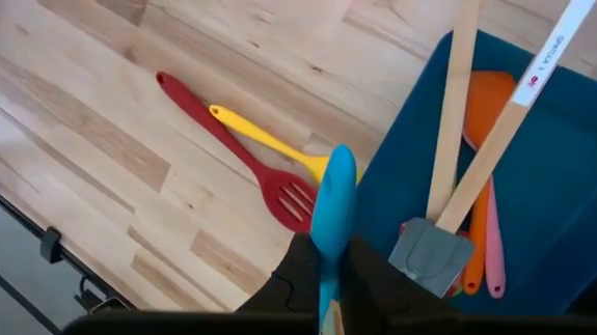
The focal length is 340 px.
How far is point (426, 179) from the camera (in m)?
0.332
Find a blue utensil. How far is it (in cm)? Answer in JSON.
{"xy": [335, 197], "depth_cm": 8.9}
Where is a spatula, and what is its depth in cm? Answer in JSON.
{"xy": [290, 195], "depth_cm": 38.1}
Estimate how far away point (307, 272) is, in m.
0.075
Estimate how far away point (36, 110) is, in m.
0.504
